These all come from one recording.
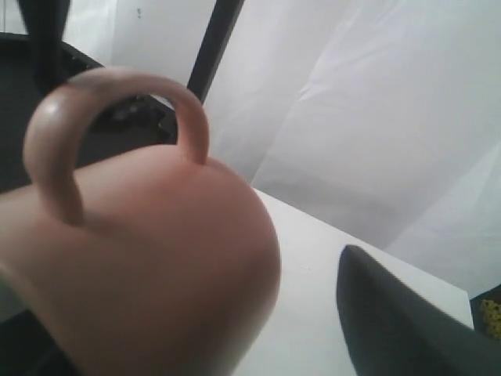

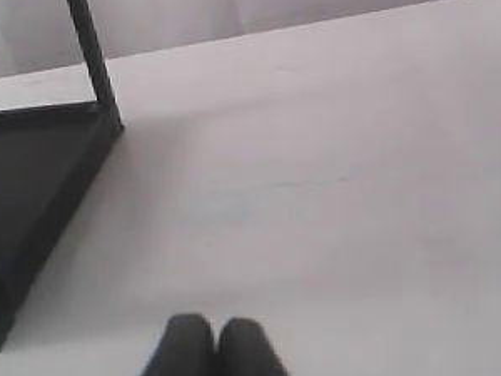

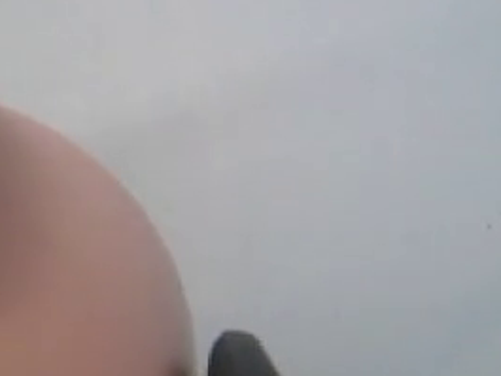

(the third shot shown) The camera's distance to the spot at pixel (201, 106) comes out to 19 cm.
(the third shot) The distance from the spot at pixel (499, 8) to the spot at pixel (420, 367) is 8 cm.
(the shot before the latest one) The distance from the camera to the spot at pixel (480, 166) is 49 cm.
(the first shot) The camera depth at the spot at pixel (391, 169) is 54 cm.
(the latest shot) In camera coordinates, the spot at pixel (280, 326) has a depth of 20 cm.
